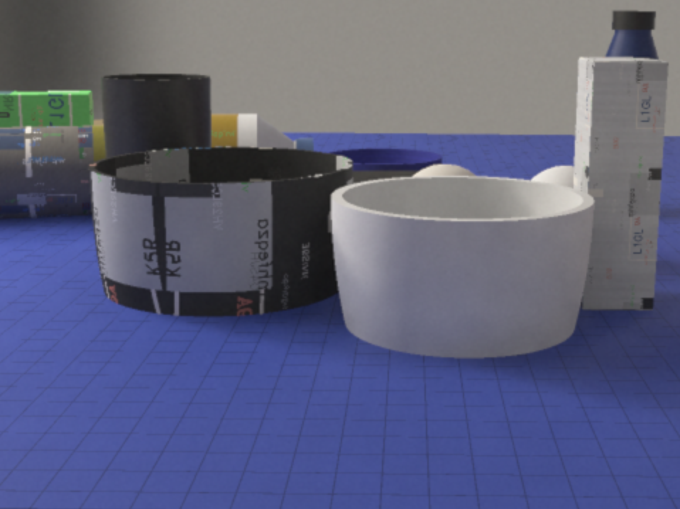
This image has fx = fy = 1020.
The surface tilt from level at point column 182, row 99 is 90 degrees.
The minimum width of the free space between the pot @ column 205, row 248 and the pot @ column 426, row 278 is 0.4 inches.
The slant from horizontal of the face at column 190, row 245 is 87 degrees.
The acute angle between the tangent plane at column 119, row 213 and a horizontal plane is 89 degrees.
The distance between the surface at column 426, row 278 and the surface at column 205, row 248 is 4.6 inches.
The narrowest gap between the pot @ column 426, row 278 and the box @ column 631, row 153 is 0.2 inches.
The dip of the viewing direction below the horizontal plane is 13 degrees.
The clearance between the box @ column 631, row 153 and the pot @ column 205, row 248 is 4.5 inches.
